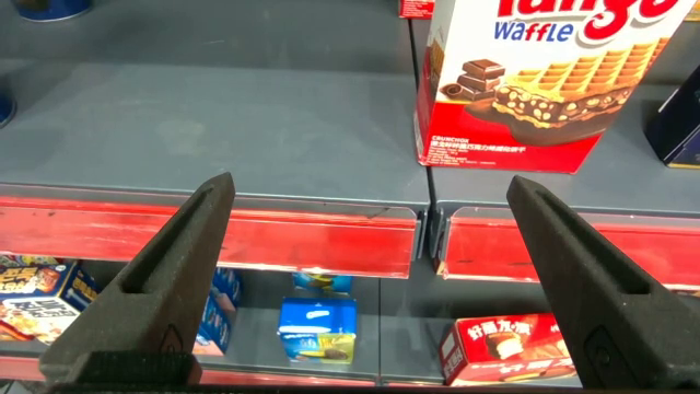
How far into the scene is the red wafer box at [536, 82], counting from the camera?
1) 27.6 cm
2) 18.3 cm
3) 12.1 cm
4) 41.8 cm

2) 18.3 cm

How far into the scene is pixel [588, 101], counting from the camera?
1) 18.8 cm
2) 6.8 cm
3) 11.3 cm
4) 4.1 cm

1) 18.8 cm

How far into the scene is pixel [306, 136], counting from the camera?
1) 25.7 cm
2) 50.2 cm

1) 25.7 cm

